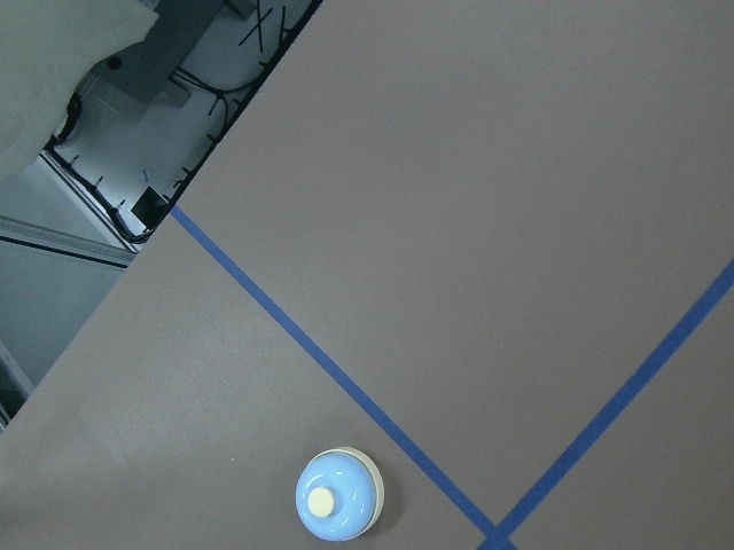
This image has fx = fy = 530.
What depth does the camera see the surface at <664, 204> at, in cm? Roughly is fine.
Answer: 38 centimeters
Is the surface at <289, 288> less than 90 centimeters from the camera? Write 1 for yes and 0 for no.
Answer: 1
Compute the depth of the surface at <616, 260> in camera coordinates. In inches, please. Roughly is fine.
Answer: 15 inches
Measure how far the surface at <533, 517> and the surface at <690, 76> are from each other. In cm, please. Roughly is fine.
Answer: 34 centimeters
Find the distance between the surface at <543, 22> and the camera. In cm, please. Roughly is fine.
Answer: 45 centimeters
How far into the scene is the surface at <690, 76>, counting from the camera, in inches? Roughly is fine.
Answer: 16 inches
